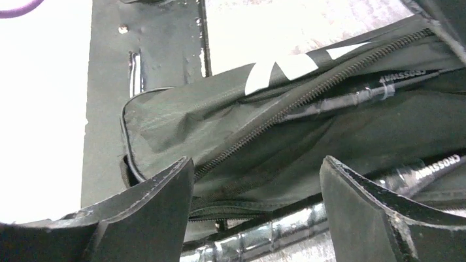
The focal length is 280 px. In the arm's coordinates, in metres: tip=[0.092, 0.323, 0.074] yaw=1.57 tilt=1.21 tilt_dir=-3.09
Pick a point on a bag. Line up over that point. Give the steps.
Bag: at (376, 102)
Spot straight below the gripper: (271, 180)
Error right in the image ~ 0.079 m
Error up in the image ~ 0.052 m
Image right, in the arm's axes = (cos(yaw), sin(yaw)) = (cos(1.57), sin(1.57)) = (0.001, 1.000)
Image up, in the arm's axes = (-sin(yaw), cos(yaw)) = (-1.000, 0.001)
Move = error right * image right + error up * image up = 0.079 * (0.001, 1.000) + 0.052 * (-1.000, 0.001) = (-0.052, 0.079) m
Goal = tip + move = (0.092, 0.323) + (-0.052, 0.079) = (0.040, 0.402) m
Length of the move = sqrt((-0.052)**2 + 0.079**2) = 0.095 m
Lined up already (within 0.02 m)? 0.095 >= 0.02, so no
